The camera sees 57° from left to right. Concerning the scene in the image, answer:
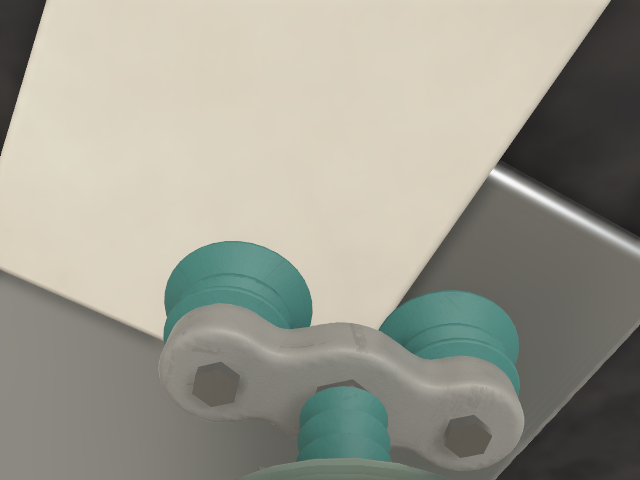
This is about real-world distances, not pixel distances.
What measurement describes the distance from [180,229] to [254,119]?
0.052 meters

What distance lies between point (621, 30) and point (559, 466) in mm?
215

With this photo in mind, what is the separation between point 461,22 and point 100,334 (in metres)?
0.193

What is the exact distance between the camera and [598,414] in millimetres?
289

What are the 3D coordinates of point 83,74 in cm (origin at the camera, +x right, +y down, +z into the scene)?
(-7.9, -5.6, 19.7)

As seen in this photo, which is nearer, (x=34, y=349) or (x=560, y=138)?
(x=560, y=138)

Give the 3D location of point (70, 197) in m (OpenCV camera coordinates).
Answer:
(-0.092, -0.016, 0.217)

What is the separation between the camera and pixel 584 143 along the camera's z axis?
0.230 meters

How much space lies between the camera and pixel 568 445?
0.298 m

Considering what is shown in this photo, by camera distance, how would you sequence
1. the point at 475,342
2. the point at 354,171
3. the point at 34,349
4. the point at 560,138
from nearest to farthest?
the point at 475,342 < the point at 354,171 < the point at 560,138 < the point at 34,349

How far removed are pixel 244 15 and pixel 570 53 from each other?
106 mm

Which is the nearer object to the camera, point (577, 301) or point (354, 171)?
point (354, 171)

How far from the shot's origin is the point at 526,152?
0.233 m

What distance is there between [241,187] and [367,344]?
0.119 metres

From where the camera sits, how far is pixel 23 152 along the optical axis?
0.210 meters

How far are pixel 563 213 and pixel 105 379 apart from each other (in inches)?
8.25

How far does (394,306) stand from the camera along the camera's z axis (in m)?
0.233

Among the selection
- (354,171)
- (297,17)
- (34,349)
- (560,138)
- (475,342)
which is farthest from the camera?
(34,349)

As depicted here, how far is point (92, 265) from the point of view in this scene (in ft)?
0.751

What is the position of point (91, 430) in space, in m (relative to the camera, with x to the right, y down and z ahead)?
(-0.110, 0.091, 0.281)

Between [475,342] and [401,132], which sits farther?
[401,132]

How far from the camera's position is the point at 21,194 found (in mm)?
217

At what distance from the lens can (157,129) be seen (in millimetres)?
204
